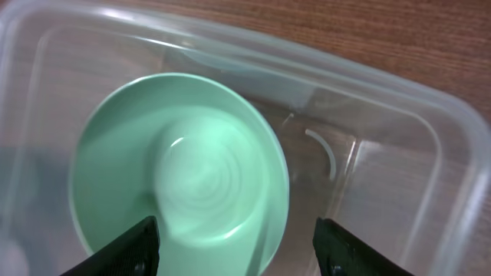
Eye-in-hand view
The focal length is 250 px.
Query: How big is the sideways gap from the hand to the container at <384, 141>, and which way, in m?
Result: Right 0.096 metres.
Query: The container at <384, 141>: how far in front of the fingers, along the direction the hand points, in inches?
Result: Around 3.2 inches.
